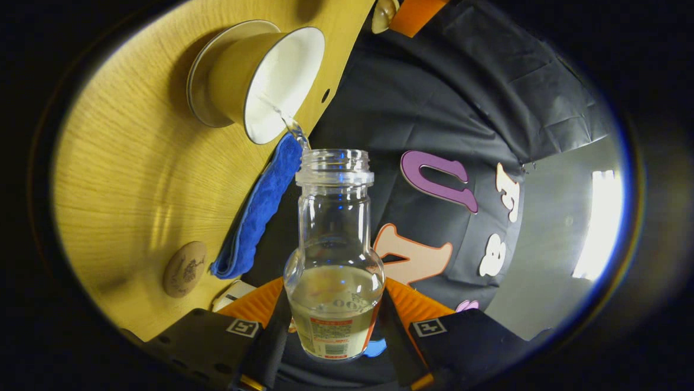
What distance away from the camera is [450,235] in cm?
65.5

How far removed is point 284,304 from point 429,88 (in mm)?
978

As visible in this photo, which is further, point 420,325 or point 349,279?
point 349,279

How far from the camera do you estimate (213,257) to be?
239mm

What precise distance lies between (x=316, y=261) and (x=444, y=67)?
1.010 m

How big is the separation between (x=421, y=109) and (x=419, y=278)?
0.800 metres

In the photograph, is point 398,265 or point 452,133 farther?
point 452,133

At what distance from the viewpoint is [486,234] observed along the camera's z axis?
0.729 meters

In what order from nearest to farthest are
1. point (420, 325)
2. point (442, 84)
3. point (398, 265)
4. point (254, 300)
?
point (420, 325)
point (254, 300)
point (398, 265)
point (442, 84)

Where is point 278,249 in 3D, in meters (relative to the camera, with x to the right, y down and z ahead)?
(-0.208, 0.190, 0.529)

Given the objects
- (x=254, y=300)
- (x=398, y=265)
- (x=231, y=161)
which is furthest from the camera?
(x=398, y=265)

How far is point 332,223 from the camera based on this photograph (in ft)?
0.313

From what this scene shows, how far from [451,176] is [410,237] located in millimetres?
346

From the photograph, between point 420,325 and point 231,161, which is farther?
point 231,161

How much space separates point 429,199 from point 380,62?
2.331ft

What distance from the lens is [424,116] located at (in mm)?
745

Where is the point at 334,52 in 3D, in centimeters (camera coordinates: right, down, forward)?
(-2.6, -43.8, 37.0)

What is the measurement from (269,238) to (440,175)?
67.4 centimetres

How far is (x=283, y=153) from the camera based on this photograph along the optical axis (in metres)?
0.371

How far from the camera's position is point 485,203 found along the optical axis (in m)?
0.752

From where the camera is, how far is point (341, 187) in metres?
0.090

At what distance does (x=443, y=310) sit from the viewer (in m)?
0.079

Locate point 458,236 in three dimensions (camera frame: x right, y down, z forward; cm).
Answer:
(46.0, 19.0, 66.7)
